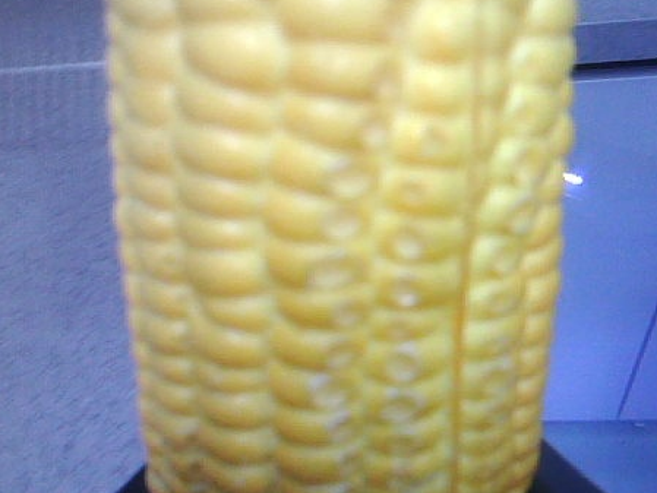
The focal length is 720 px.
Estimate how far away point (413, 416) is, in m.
0.077
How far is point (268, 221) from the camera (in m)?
0.070
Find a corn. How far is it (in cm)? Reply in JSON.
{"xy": [341, 141], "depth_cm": 6.7}
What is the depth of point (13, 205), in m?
0.525
